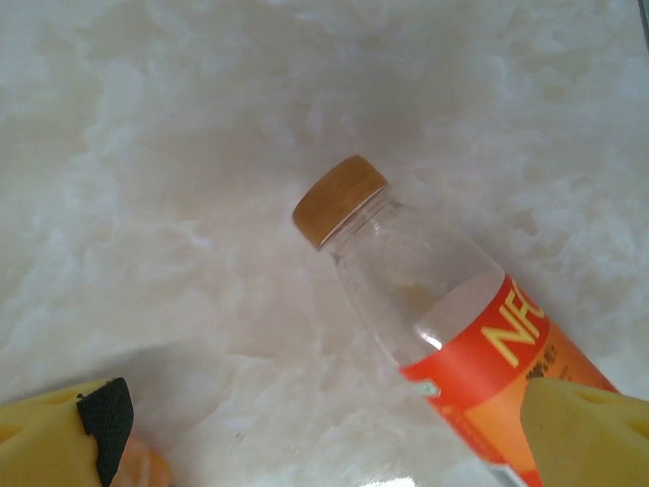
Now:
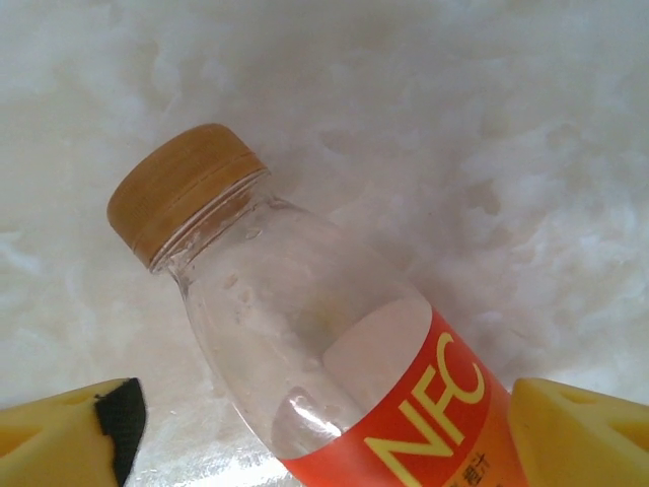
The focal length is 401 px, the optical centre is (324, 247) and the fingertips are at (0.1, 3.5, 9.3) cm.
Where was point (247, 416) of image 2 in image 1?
[384, 342]
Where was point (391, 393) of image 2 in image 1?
[493, 301]
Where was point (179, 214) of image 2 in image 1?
[339, 213]
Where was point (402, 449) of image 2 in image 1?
[504, 336]
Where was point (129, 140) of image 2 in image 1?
[283, 165]
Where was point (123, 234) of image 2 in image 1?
[299, 227]
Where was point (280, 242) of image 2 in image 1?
[401, 230]
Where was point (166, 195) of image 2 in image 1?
[336, 199]
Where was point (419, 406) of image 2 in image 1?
[510, 310]
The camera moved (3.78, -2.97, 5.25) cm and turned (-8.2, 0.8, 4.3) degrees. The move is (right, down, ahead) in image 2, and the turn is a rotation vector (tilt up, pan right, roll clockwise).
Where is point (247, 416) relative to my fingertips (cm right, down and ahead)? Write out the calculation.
In image 1: (384, 342)
Lens distortion: small
Without the rotation = (384, 342) rotated by (8.2, -0.8, -4.3) degrees = (382, 279)
Disparity in y = 279 − 416 = -137 px
Pixels from centre = 279 − 247 = 32 px
Depth = (focal length × move down − pixels from centre × move ahead) / disparity = (401 × (-2.97) − 32 × 5.25) / (-137) = (-1190.97 − 168) / (-137) = -1358.97 / (-137) = 9.9 cm
Right of the camera = (x − centre x) × depth / focal length = (247 − 324) × 9.9 / 401 = -1.9 cm
Down from the camera = (y − centre y) × depth / focal length = (416 − 247) × 9.9 / 401 = 4.2 cm
Offset = (right, down, depth) − fingertips = (-1.9, 4.2, 9.9) − (0.1, 3.5, 9.3) = (-2.0, 0.7, 0.6) cm
If I closed now, would that point be between the fingertips? yes
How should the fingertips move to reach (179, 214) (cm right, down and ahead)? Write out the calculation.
In image 1: (339, 213)
Lens distortion: small
Without the rotation = (339, 213) rotated by (8.2, -0.8, -4.3) degrees = (329, 153)
Disparity in x = 329 − 179 = 150 px
Pixels from centre = 329 − 324 = 5 px
Depth = (focal length × move right − pixels from centre × move ahead) / disparity = (401 × 3.78 − 5 × 5.25) / 150 = (1515.78 − 26.25) / 150 = 1489.53 / 150 = 9.9 cm
Right of the camera = (x − centre x) × depth / focal length = (179 − 324) × 9.9 / 401 = -3.6 cm
Down from the camera = (y − centre y) × depth / focal length = (214 − 247) × 9.9 / 401 = -0.8 cm
Offset = (right, down, depth) − fingertips = (-3.6, -0.8, 9.9) − (0.1, 3.5, 9.3) = (-3.7, -4.3, 0.6) cm
If I closed now, would that point be between the fingertips? no
